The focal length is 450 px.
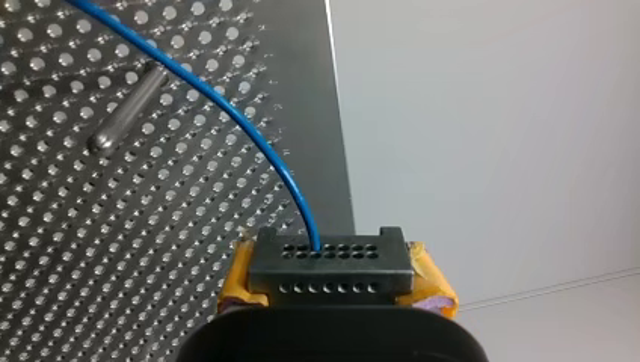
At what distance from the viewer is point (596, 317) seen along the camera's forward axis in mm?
1265

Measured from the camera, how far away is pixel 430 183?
111.6cm

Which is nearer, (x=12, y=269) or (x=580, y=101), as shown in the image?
(x=12, y=269)

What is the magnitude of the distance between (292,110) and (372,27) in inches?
23.66

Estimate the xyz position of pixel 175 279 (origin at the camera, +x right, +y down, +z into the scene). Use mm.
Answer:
(-136, 80, 423)

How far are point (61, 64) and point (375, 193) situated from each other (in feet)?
2.749

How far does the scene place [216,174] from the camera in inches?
15.04

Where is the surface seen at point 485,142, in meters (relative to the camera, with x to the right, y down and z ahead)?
(0.392, -0.123, 1.093)

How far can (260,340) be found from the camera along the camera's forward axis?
0.077 metres

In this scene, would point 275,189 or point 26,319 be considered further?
point 26,319

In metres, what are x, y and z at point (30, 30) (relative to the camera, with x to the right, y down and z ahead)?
(-0.202, -0.113, 0.316)

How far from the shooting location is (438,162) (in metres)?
1.092

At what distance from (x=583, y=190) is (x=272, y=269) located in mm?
1350

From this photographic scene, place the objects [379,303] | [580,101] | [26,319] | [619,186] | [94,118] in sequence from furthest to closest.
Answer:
[619,186]
[580,101]
[26,319]
[94,118]
[379,303]

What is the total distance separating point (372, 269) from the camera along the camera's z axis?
114 millimetres

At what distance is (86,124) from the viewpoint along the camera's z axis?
35.0cm

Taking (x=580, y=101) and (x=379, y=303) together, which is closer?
(x=379, y=303)

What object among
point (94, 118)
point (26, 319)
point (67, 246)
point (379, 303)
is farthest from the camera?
point (26, 319)

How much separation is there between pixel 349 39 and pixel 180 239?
2.062 feet

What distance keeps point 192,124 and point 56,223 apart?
14.5cm

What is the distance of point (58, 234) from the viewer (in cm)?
39.1

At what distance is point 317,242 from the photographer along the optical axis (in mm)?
122

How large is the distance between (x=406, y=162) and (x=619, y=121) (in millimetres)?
586
